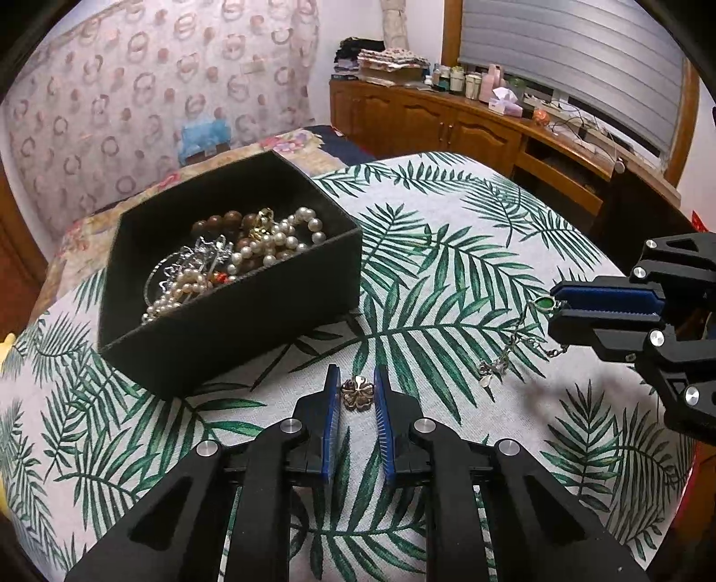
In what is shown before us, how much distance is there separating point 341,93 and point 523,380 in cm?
215.3

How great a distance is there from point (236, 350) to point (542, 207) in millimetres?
323

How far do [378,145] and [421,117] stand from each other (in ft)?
1.468

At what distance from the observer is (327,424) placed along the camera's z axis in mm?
82

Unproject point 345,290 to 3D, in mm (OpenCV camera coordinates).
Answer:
(-7, -7, 139)

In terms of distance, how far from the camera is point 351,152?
102.4cm

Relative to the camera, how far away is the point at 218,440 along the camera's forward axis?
0.110 metres

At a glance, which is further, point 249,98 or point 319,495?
point 249,98

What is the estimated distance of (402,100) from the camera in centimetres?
121.6

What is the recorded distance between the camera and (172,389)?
114mm

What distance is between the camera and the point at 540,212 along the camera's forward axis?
24.3cm

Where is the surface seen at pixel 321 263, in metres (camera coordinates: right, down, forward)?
(-0.016, -0.017, 0.116)

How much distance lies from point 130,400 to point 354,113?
6.684 ft

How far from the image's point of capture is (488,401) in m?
0.126

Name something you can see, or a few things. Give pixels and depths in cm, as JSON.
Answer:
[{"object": "wooden cabinet", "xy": [443, 121], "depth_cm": 109.2}, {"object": "green stone", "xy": [544, 305], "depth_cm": 10.2}, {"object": "black open box", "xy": [232, 313], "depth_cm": 10.6}, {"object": "small bronze flower brooch", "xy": [355, 392], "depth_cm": 12.7}]

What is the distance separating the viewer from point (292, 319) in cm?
13.2

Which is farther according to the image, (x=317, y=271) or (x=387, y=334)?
(x=387, y=334)
